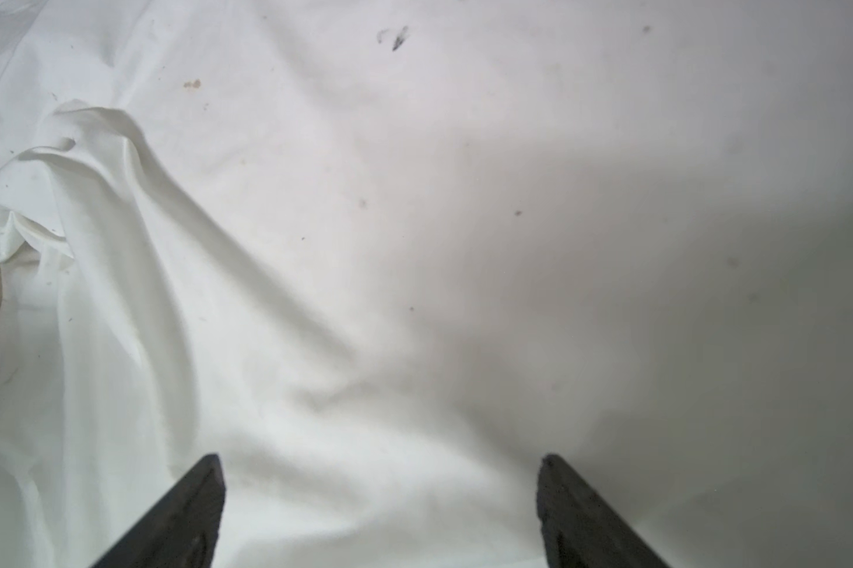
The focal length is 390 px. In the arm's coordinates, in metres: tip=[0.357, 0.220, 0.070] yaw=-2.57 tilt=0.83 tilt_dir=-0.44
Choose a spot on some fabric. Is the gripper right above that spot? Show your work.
Fabric: at (428, 200)
Spot straight below the gripper: (450, 441)
Gap right in the image: about -0.003 m
Gap up in the image: about 0.082 m
Image right, in the arm's axes = (cos(yaw), sin(yaw)) = (cos(-2.57), sin(-2.57)) = (-0.841, -0.541)
Image up, in the arm's axes = (-sin(yaw), cos(yaw)) = (0.541, -0.841)
Move = gap right * image right + gap up * image up = -0.003 * (-0.841, -0.541) + 0.082 * (0.541, -0.841) = (0.047, -0.067) m
New position = tip + move = (0.357, 0.220) + (0.047, -0.067) = (0.404, 0.153) m
Length of the move = sqrt(0.047^2 + (-0.067)^2) = 0.082 m
Lined up (within 0.02 m)? 0.082 >= 0.02, so no
